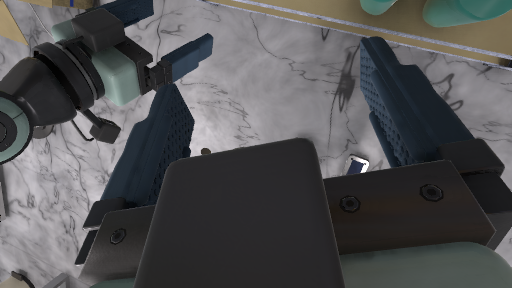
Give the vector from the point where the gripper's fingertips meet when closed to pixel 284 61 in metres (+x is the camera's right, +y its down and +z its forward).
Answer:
(0.092, -0.254, 0.846)

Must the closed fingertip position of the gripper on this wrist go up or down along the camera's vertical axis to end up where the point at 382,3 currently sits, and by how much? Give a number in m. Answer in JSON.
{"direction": "up", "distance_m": 0.116}

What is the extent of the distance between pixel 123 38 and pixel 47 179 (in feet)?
5.580

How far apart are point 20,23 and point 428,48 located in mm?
1678

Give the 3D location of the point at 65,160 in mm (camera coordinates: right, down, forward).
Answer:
(-1002, 87, 1517)

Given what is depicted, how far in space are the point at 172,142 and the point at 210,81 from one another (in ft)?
3.329

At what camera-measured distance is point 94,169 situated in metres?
1.467

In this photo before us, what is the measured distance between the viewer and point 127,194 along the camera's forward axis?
103mm

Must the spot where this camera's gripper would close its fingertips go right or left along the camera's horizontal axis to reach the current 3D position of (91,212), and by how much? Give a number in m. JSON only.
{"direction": "left", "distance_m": 0.063}

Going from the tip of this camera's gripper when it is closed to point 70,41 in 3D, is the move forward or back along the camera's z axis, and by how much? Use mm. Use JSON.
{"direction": "forward", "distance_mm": 111}

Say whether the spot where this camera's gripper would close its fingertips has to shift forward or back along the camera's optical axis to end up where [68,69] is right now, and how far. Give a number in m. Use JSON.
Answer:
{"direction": "forward", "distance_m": 0.104}

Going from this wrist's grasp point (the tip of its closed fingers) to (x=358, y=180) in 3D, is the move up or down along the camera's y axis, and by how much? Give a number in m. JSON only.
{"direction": "down", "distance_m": 0.041}

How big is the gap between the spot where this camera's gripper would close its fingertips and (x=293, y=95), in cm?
89.2

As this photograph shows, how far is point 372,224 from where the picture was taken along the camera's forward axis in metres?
0.063

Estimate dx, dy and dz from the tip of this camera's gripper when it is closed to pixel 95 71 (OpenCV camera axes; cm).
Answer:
(-16.1, -3.8, 12.3)

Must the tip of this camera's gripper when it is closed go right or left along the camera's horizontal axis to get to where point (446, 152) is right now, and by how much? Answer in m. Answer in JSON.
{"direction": "right", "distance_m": 0.047}

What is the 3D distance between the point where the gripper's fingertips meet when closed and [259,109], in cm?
93.4

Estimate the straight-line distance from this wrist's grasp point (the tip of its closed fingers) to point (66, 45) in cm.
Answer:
22.0

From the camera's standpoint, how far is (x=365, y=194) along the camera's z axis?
0.224 ft

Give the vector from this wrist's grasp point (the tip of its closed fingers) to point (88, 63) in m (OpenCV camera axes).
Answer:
(-0.165, -0.044, 0.118)
